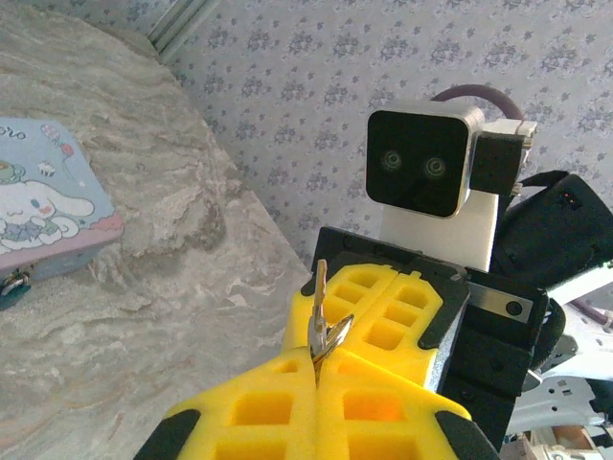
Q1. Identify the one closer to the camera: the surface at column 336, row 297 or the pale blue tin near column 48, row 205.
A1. It's the surface at column 336, row 297.

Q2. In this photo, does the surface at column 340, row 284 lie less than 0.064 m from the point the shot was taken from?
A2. No

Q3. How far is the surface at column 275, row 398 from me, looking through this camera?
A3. It's about 7.1 cm away.

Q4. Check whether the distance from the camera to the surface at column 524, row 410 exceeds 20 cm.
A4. Yes

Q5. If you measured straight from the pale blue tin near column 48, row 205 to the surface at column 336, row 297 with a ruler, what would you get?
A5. Looks like 29.0 cm.

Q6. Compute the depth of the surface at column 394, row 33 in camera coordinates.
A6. Roughly 65.2 cm.

